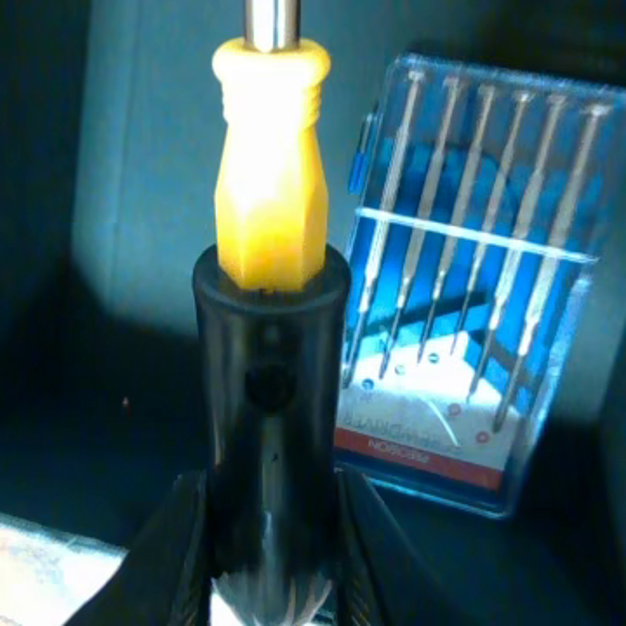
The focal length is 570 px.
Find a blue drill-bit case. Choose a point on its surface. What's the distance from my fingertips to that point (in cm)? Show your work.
Where the fingertips would meet: pixel (266, 518), depth ≈ 9.5 cm
Blue drill-bit case: pixel (430, 440), depth ≈ 19.3 cm
Forward = object depth − fingertip depth = 19.3 − 9.5 = 9.8 cm
Right of the fingertips ≈ 5.6 cm
Down from the fingertips ≈ 1.0 cm
Total distance = √(forward² + right² + down²) = √(9.8² + 5.6² + 1.0²) = 11.3 cm
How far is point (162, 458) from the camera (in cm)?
18.9
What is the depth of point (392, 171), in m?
0.176
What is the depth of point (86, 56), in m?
0.198
